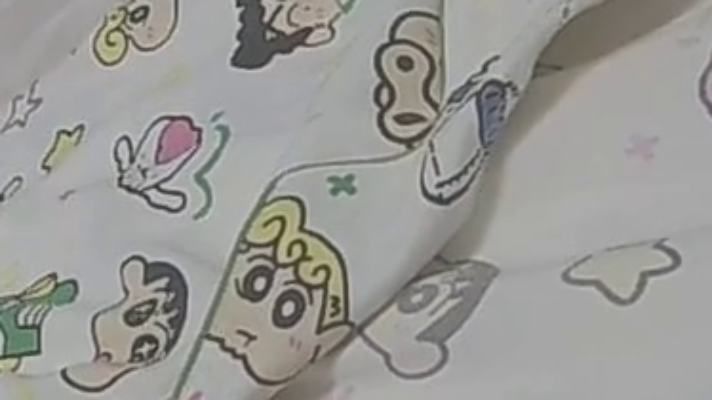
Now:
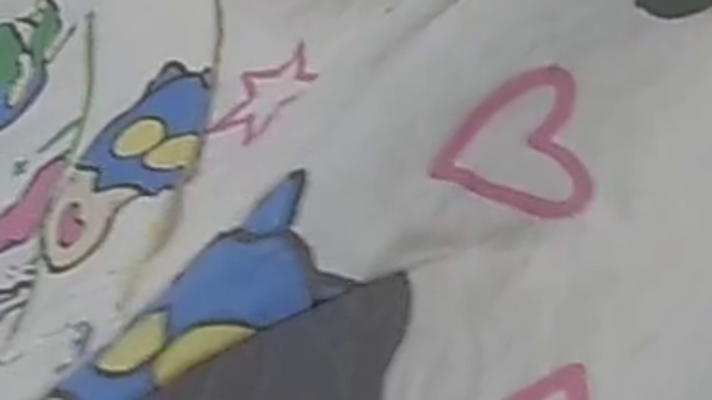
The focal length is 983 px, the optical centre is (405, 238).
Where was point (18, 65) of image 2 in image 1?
out of view
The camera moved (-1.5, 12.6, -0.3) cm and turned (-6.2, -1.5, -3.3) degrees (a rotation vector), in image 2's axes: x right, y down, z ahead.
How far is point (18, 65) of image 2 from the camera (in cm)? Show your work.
Match in image 1: out of view, so can't triangulate
Depth by eye ≈ 25.3 cm
